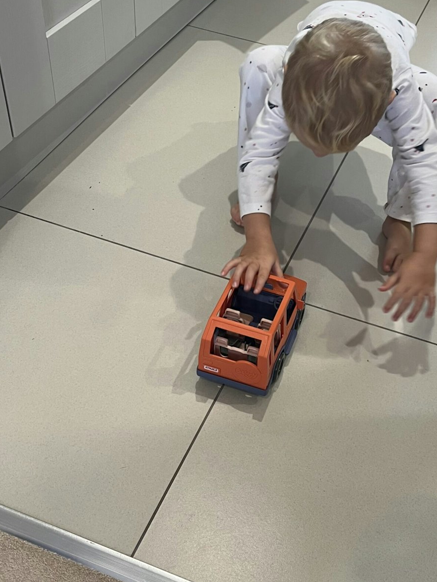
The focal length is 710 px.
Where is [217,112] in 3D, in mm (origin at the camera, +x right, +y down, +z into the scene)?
(-2, -374, 1502)

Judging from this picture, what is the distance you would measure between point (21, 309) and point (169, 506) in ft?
1.32

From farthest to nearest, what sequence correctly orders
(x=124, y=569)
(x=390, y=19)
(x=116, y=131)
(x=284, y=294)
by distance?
(x=116, y=131)
(x=390, y=19)
(x=284, y=294)
(x=124, y=569)

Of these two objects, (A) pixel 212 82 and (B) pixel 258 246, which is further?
(A) pixel 212 82

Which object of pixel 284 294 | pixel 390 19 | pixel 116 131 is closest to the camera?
pixel 284 294

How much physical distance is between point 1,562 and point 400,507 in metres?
0.49

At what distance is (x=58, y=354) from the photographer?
1.04m

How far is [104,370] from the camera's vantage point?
1.02m

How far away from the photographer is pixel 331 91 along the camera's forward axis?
2.84 feet

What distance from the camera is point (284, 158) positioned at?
140 centimetres

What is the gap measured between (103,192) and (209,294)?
318mm

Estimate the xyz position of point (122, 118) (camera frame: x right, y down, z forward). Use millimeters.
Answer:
(-196, -354, 1482)

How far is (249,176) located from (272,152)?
0.17 ft

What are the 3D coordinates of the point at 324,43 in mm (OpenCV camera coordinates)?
(132, -309, 887)

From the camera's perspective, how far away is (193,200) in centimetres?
130

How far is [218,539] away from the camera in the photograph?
85 centimetres

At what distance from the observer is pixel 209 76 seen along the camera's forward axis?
161 cm

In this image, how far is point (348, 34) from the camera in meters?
0.90

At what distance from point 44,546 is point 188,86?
3.45 feet

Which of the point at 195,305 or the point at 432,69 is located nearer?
the point at 195,305

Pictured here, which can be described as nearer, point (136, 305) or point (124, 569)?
point (124, 569)

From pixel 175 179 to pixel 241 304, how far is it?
0.39 meters

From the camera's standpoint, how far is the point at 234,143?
1.42 meters
